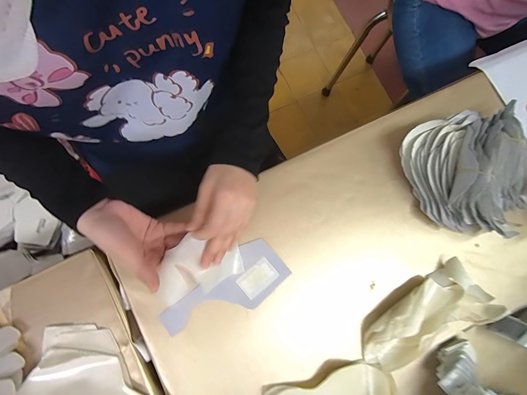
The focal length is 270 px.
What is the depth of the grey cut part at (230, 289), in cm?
39.2
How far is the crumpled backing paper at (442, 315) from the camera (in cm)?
38.4
